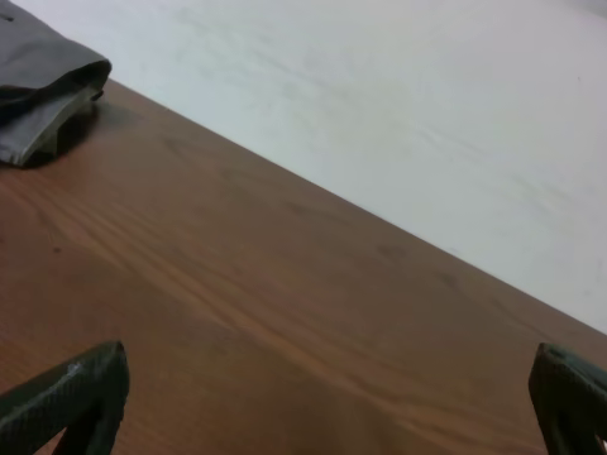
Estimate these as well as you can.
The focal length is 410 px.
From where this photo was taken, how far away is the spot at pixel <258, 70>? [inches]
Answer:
24.0
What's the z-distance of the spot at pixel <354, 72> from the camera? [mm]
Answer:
566
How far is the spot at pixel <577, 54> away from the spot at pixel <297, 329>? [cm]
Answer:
46.8
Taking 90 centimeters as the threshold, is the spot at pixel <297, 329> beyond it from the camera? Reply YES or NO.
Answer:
NO
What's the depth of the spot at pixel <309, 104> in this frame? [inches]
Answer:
23.7
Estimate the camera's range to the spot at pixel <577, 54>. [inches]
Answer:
18.8
